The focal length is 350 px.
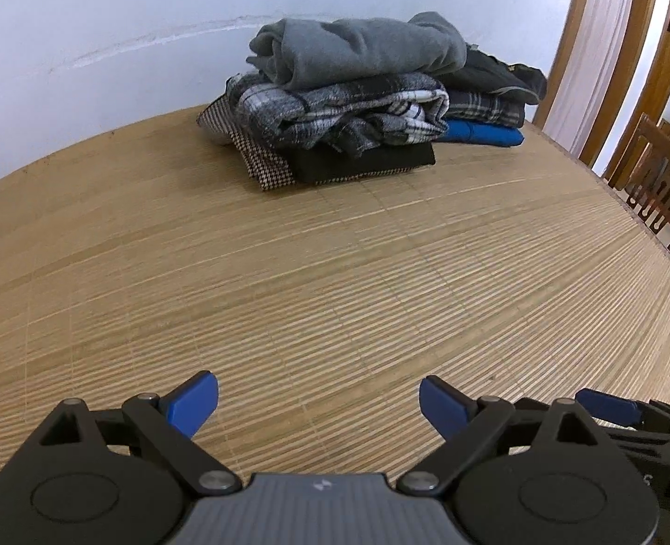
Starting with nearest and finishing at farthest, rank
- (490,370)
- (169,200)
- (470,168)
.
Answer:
(490,370) < (169,200) < (470,168)

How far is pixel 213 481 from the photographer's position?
55 mm

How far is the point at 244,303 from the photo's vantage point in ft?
0.923

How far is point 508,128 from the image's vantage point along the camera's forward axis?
564mm

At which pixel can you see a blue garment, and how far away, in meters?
(483,133), 0.548 meters

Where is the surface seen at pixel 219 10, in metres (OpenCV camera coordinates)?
(-0.207, -0.493, 0.487)

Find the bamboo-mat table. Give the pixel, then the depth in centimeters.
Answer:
(326,265), 32.1 centimeters

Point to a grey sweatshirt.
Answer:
(363, 52)

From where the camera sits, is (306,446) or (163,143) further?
(163,143)

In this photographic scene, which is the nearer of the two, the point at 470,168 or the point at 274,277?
the point at 274,277

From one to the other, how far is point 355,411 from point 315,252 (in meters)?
0.157

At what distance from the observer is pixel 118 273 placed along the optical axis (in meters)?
0.281

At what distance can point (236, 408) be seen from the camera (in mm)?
223

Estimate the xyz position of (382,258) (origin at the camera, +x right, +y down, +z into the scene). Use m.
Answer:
(0.047, -0.014, 0.336)

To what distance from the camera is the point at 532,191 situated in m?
0.494

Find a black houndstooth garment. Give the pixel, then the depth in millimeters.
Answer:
(315, 164), 396 millimeters

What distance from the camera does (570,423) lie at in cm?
7.4

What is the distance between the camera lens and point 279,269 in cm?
31.0

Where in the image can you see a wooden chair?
(661, 187)

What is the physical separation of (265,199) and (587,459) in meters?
0.372

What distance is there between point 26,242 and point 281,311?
1.083 feet

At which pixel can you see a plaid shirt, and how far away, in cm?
(344, 112), 36.0 cm

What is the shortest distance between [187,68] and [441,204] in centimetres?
52.7
